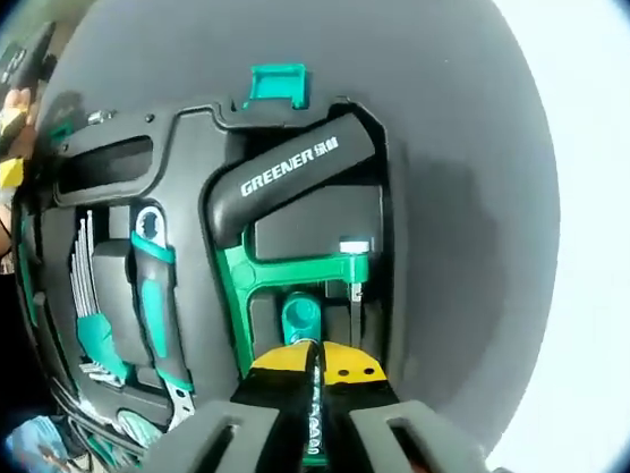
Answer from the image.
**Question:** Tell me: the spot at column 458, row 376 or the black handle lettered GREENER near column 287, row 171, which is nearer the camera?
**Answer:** the black handle lettered GREENER near column 287, row 171

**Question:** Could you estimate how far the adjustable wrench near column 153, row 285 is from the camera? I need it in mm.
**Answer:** 105 mm

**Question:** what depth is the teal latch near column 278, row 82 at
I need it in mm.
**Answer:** 135 mm

